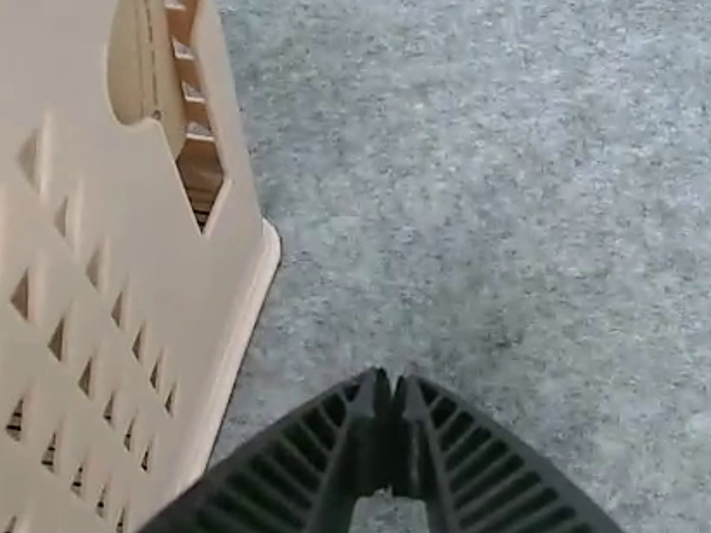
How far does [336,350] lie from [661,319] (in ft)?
0.354

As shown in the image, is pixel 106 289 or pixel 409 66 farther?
pixel 409 66

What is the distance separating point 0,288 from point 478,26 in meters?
0.255

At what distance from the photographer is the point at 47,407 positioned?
15.2cm

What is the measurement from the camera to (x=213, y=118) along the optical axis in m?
0.206

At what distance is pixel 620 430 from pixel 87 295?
157 mm

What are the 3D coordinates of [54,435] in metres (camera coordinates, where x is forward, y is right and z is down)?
(0.157, -0.057, 0.032)

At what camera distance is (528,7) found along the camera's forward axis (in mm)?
340

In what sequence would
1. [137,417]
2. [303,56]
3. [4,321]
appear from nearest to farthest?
[4,321] → [137,417] → [303,56]

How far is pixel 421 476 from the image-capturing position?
0.380 feet

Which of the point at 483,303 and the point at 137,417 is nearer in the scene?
the point at 137,417

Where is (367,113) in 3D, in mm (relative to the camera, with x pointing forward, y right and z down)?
(309, 5, -60)

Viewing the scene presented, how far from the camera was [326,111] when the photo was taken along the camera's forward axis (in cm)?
31.1

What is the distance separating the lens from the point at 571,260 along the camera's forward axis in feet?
0.869

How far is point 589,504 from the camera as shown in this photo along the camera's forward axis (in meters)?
0.095

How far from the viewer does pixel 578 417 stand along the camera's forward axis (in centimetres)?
23.3

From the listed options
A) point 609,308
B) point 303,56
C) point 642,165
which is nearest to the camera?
point 609,308

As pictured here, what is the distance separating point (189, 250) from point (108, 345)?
40 mm

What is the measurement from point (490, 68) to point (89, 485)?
0.224 m

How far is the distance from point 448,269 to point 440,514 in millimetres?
171

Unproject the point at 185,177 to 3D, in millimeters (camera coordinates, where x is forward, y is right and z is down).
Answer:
(218, -45, -24)

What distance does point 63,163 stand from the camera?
139 millimetres
